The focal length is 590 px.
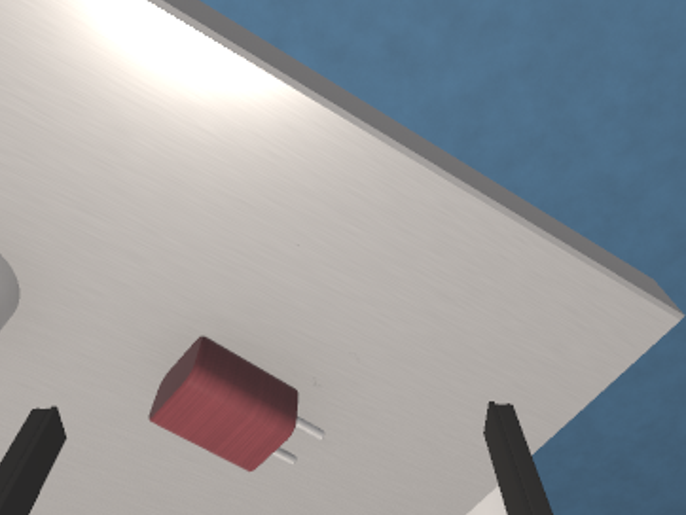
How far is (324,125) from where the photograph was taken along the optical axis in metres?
0.19

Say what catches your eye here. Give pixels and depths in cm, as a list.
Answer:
- plug (228,406): 21.9 cm

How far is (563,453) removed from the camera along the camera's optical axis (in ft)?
4.87

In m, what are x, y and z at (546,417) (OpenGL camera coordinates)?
(0.089, -0.069, -0.261)

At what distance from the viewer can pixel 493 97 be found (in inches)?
39.90

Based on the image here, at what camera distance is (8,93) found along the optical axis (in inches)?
7.21

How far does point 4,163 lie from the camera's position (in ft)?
0.64

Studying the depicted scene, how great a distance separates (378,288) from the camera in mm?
224

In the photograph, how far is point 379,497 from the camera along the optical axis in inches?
11.27

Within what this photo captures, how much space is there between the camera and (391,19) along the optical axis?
37.15 inches
